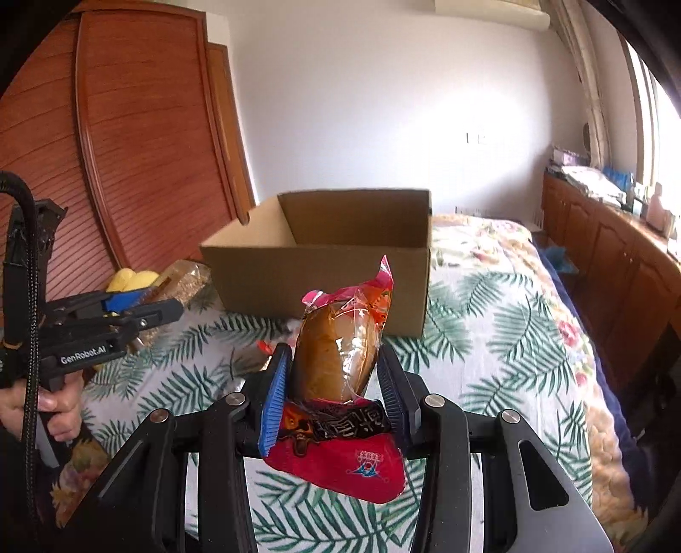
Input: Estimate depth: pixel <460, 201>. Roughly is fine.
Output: Roughly 183cm from the viewpoint.
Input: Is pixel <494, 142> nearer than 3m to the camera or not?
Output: yes
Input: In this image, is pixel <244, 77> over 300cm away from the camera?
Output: no
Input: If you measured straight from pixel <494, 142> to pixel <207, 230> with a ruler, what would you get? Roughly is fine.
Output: Roughly 199cm in a straight line.
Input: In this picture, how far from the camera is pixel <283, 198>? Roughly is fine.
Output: It's roughly 51cm from the lens.
